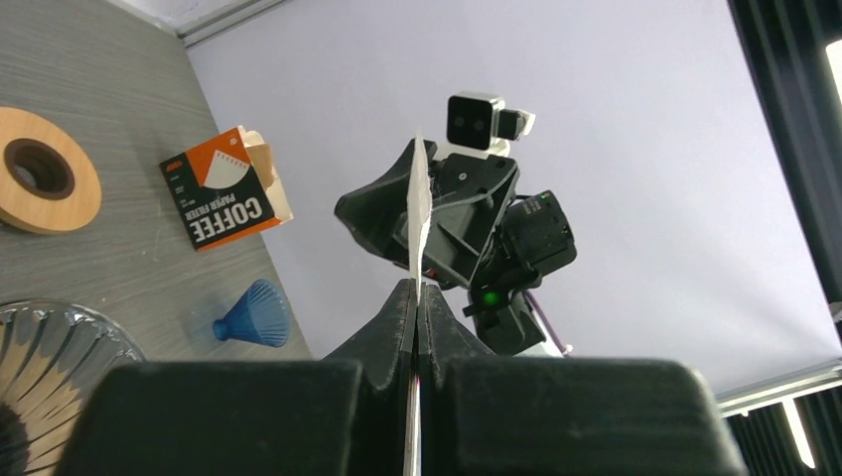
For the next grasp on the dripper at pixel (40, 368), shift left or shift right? left
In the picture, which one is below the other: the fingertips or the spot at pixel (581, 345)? the spot at pixel (581, 345)
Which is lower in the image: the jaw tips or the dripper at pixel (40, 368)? the dripper at pixel (40, 368)
